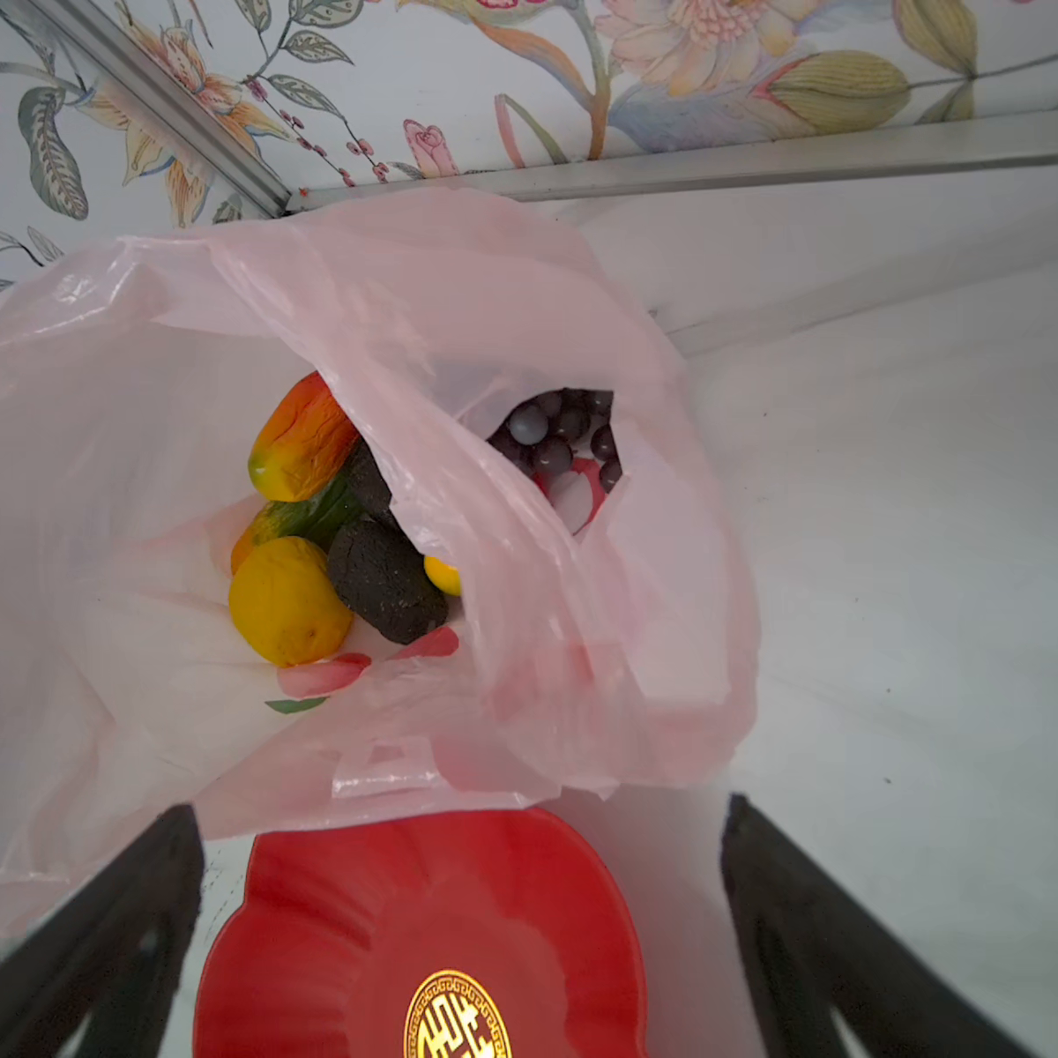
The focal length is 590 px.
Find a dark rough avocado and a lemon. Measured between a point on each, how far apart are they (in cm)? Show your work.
Dark rough avocado: pixel (375, 567), depth ≈ 33.4 cm
Lemon: pixel (293, 619), depth ≈ 35.6 cm
Gap across the image ≈ 6.1 cm
Depth gap = 35.6 − 33.4 = 2.2 cm
Distance = √(gap across the image² + depth gap²) = √(6.1² + 2.2²) = 6.5 cm
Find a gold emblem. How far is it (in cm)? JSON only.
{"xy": [457, 1026], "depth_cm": 27.5}
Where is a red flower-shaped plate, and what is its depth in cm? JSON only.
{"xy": [434, 935], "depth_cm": 29.4}
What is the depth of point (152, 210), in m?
0.629
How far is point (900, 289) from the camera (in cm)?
26.3
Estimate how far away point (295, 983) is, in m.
0.309
